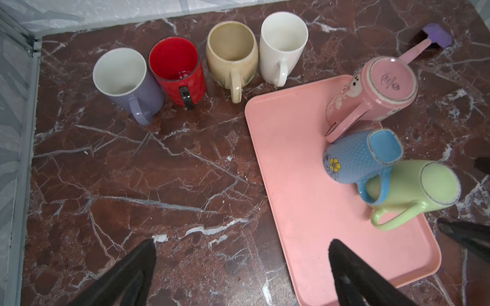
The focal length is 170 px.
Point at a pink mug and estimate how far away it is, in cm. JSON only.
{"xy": [380, 90], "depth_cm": 25.5}
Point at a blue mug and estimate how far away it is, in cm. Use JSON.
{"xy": [363, 155], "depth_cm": 25.5}
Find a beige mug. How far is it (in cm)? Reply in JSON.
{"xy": [232, 50], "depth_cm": 35.2}
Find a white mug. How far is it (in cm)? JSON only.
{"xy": [284, 29], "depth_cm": 31.8}
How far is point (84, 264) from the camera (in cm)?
29.1
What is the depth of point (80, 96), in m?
0.365
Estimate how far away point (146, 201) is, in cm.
31.9
